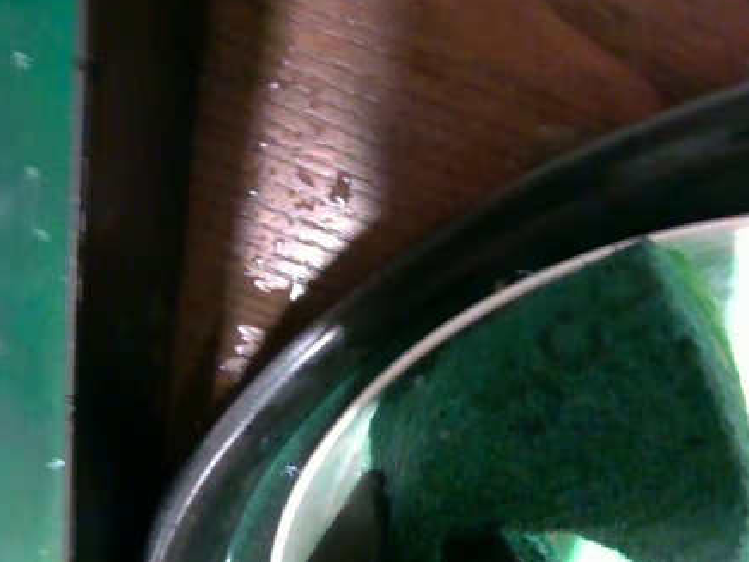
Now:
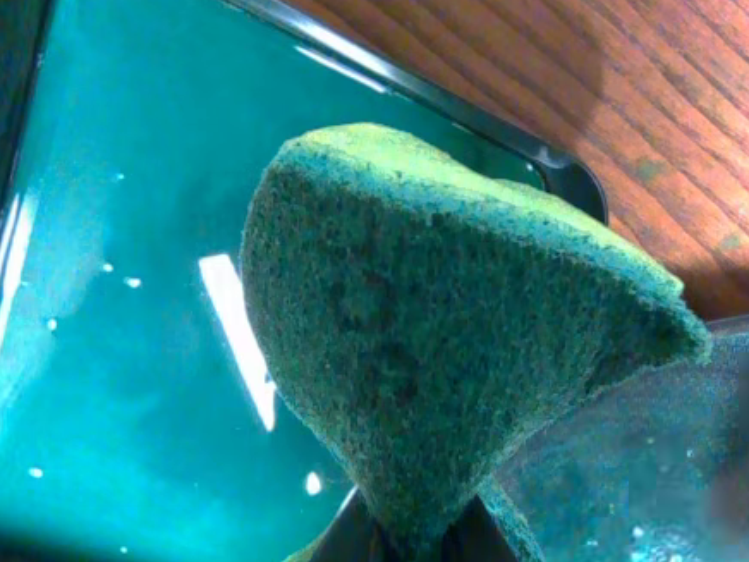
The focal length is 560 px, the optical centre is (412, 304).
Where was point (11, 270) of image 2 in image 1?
out of view
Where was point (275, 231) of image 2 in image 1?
moved
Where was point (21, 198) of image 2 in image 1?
out of view
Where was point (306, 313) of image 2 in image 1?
moved
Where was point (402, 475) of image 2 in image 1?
moved
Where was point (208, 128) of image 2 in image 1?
out of view
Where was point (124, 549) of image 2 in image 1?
out of view
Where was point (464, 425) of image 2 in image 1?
moved
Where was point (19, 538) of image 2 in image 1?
out of view
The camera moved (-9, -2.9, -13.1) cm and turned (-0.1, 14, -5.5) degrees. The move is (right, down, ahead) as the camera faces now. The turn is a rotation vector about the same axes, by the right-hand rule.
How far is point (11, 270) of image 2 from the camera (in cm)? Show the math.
Same point in image 1: out of view, so can't triangulate
Depth ≈ 20.0 cm
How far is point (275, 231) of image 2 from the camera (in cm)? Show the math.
Same point in image 1: it moved, so can't triangulate
Depth ≈ 8.3 cm
